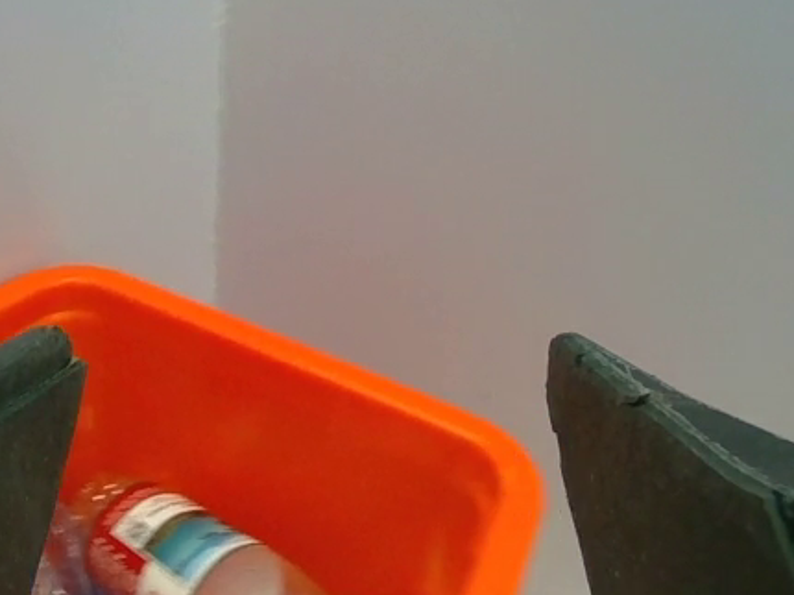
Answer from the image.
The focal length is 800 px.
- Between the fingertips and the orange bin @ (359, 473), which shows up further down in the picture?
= the orange bin @ (359, 473)
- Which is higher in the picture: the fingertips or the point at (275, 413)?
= the fingertips
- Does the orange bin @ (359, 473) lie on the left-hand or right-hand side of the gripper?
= right
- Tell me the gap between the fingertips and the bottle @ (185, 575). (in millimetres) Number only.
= 287
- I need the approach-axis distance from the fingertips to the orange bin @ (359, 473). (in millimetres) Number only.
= 95
